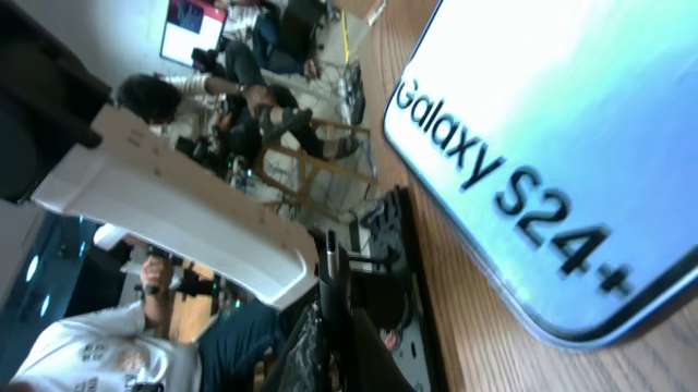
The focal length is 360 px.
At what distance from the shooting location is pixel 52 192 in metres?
0.190

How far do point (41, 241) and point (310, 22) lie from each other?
3443 millimetres

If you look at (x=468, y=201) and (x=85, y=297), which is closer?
(x=468, y=201)

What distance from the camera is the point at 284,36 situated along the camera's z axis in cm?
331.0

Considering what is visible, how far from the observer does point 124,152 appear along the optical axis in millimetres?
205

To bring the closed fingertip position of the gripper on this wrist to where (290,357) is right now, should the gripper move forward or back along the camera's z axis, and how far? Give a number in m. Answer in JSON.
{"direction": "back", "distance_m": 0.030}

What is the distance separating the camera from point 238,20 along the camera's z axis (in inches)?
127.72

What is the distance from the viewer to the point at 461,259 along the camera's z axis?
37.4cm

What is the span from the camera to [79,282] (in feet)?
11.419

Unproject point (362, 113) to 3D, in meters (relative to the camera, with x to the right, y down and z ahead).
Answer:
(0.127, -0.591, 2.598)

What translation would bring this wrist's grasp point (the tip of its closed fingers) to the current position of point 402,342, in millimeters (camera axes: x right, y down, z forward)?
(63, 127, 290)

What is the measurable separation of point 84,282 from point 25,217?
0.868 metres

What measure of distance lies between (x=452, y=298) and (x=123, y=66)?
4.123 meters

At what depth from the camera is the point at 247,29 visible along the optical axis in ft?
10.780

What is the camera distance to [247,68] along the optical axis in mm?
1790

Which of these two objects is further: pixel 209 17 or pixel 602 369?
pixel 209 17

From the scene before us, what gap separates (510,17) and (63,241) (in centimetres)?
459.7

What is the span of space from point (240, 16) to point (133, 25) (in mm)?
1049

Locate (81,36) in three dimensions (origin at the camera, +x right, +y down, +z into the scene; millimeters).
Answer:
(-2479, -1483, 3282)

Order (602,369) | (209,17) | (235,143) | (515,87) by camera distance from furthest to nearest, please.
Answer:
(209,17), (235,143), (602,369), (515,87)

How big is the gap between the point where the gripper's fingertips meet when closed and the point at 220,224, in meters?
0.180

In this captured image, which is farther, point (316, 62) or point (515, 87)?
point (316, 62)

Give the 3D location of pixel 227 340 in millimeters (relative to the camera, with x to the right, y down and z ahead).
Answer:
(-378, 469, 1126)

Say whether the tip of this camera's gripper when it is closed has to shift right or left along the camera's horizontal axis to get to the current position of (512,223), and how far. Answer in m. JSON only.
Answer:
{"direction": "right", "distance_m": 0.027}

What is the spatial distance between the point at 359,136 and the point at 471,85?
228.9 cm

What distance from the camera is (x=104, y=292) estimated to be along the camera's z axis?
3.511 meters

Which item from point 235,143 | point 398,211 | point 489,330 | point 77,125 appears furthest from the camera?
point 235,143
